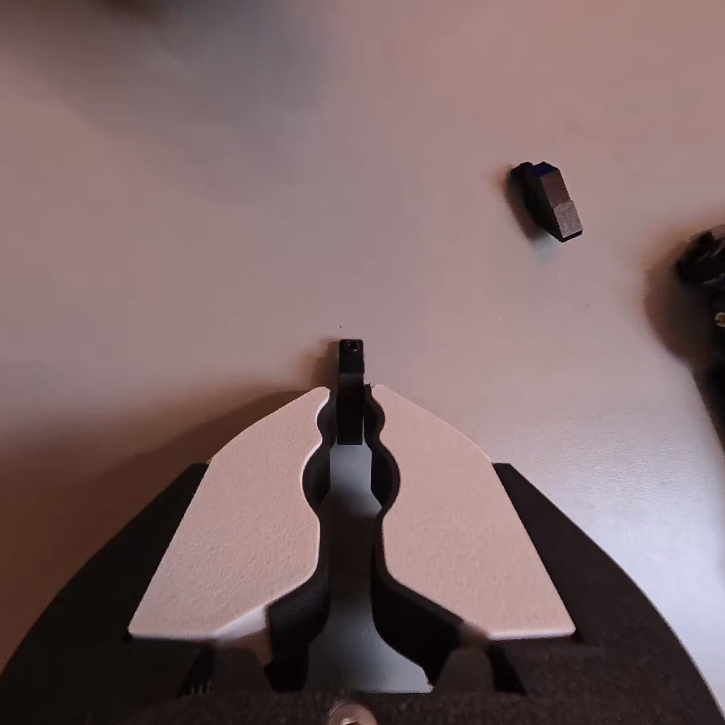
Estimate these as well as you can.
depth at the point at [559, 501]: 149 millimetres
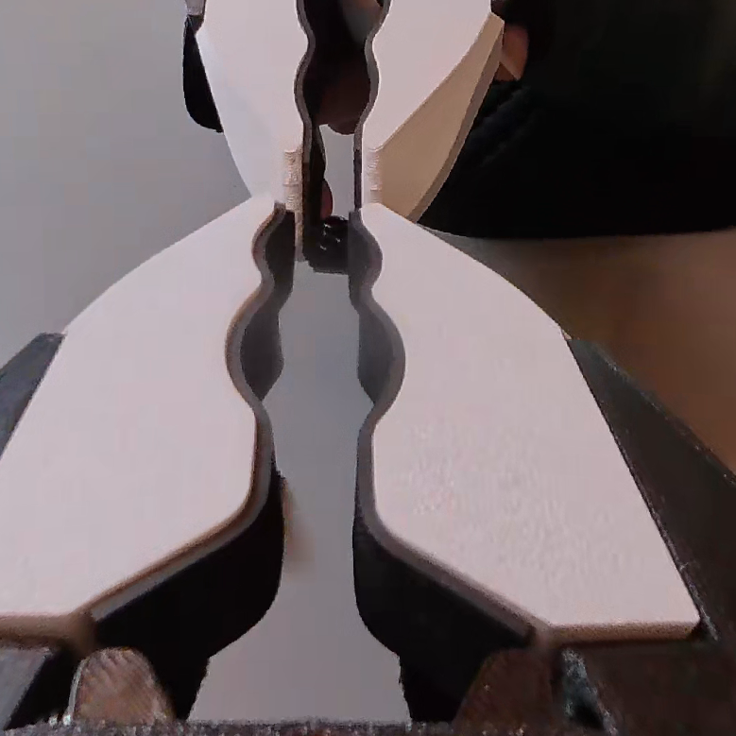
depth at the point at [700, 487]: 80 millimetres
